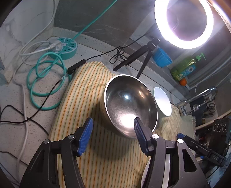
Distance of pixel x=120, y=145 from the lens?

From the lens, pixel x=120, y=145 is about 196 millimetres away.

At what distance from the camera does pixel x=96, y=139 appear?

As far as I can tell, pixel x=96, y=139 is 178 millimetres from the camera.

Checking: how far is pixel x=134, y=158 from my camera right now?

The distance between the camera and pixel x=134, y=158 comes out to 194 millimetres.

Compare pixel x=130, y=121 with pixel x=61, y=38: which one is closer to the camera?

Of the two, pixel x=130, y=121 and pixel x=61, y=38, the one nearest the camera is pixel x=130, y=121.

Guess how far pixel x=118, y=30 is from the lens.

The scene depth at pixel x=118, y=30 is 285 millimetres.

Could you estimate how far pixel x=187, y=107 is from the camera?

Along the camera's viewing axis, pixel x=187, y=107 is 621 millimetres out.

